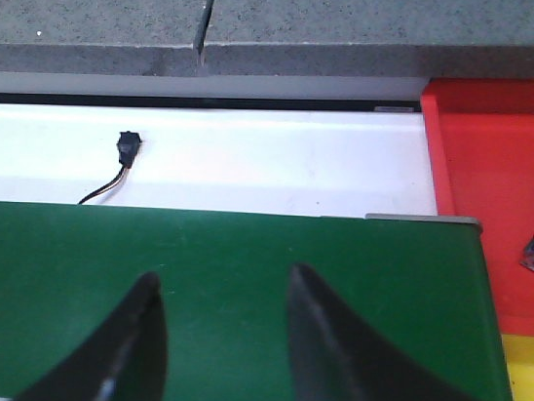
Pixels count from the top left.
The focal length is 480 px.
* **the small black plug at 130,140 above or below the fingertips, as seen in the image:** above
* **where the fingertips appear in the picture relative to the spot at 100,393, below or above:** above
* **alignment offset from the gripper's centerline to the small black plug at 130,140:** left by 99 millimeters, down by 73 millimeters
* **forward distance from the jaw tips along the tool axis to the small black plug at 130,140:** 385 millimeters
